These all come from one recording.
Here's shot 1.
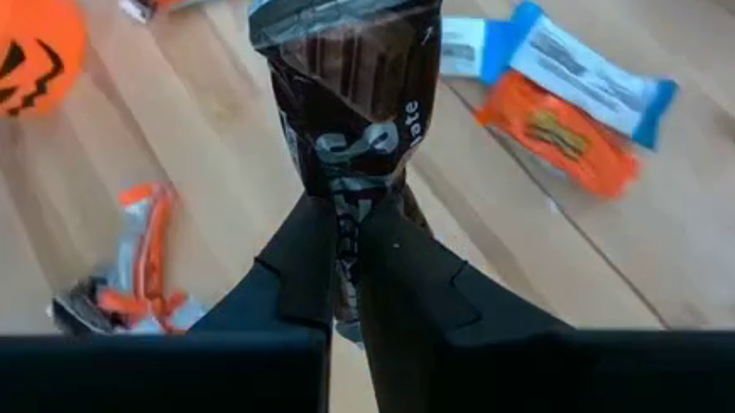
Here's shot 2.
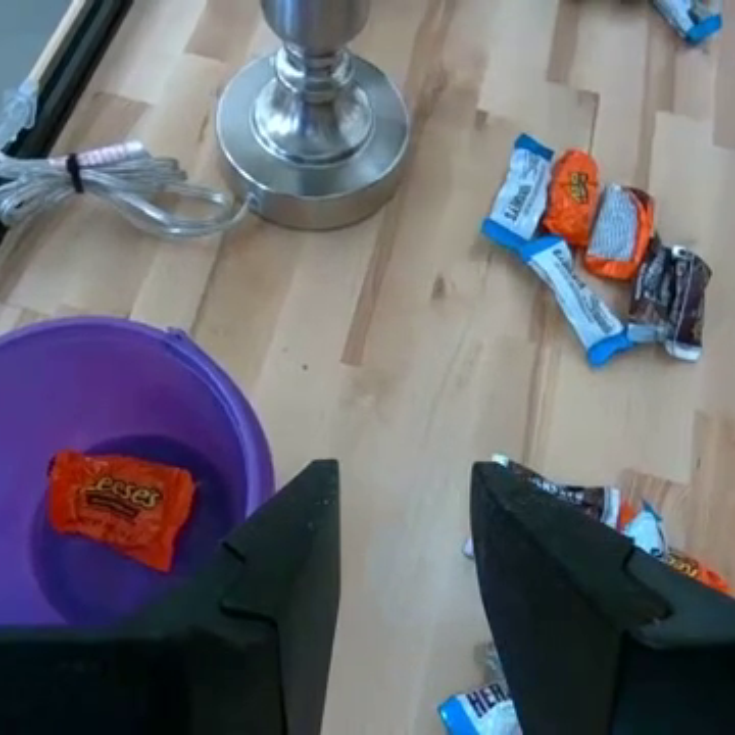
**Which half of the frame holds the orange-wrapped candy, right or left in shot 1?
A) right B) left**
A

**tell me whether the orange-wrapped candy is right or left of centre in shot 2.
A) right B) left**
B

